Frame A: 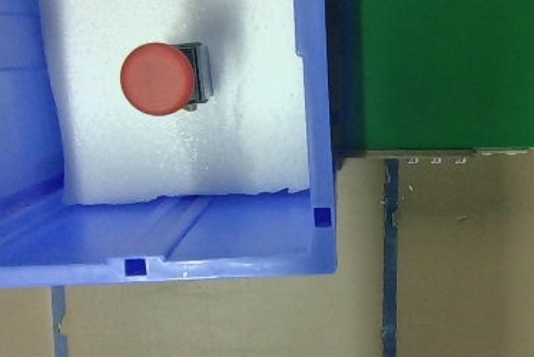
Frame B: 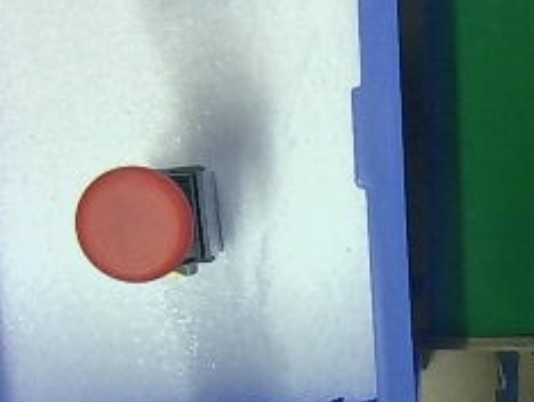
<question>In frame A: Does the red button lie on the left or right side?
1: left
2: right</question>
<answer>1</answer>
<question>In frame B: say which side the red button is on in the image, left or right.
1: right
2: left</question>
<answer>2</answer>
